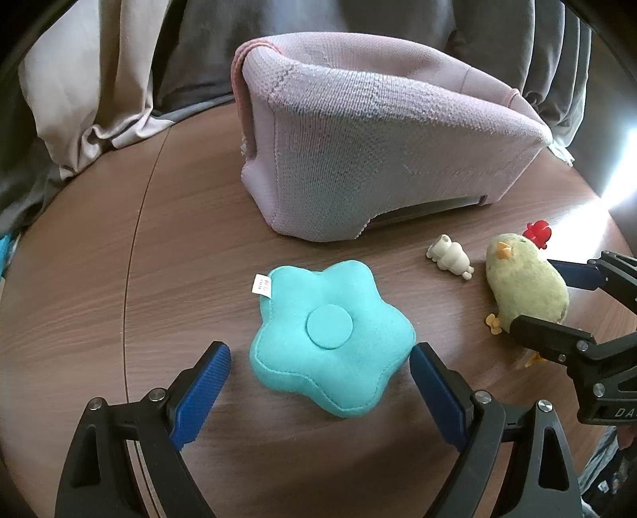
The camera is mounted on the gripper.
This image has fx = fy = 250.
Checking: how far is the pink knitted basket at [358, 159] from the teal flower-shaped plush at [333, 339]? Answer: Just about 76 millimetres.
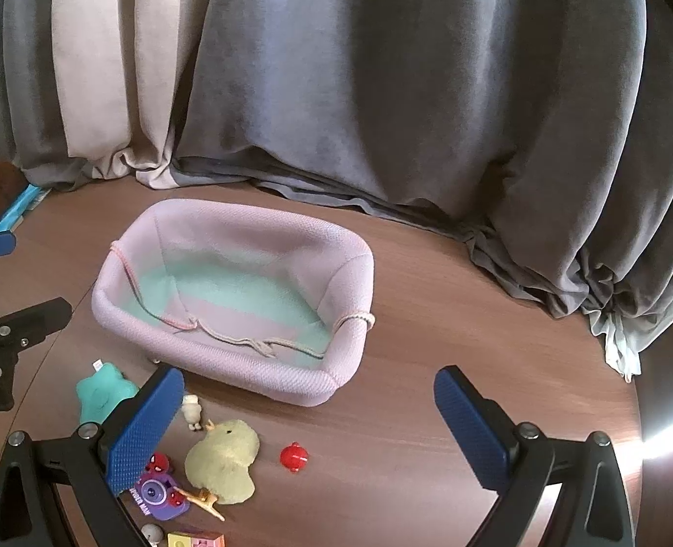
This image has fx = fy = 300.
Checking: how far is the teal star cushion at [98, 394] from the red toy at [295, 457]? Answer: Just about 201 millimetres.
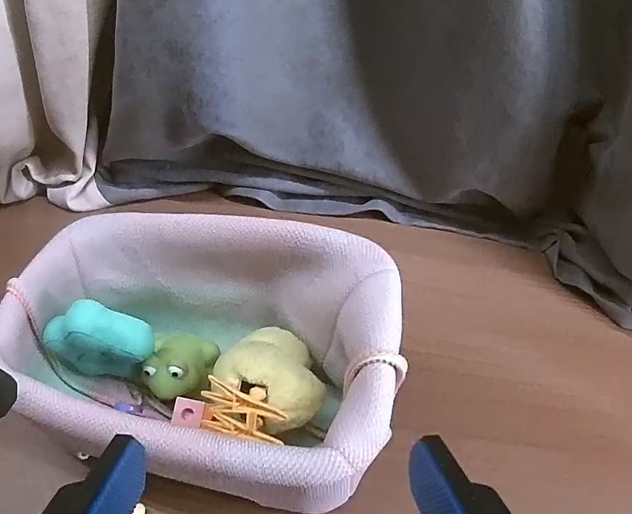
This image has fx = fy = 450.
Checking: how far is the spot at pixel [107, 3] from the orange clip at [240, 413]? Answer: Just about 397 millimetres.
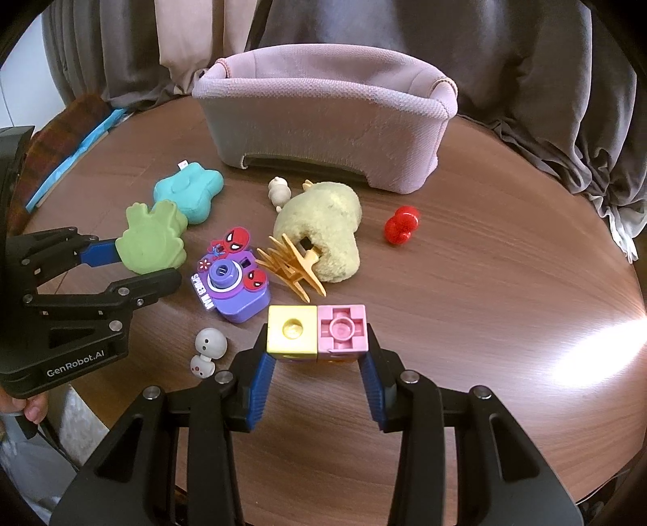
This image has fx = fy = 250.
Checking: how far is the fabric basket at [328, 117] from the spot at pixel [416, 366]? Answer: Just about 183 millimetres.
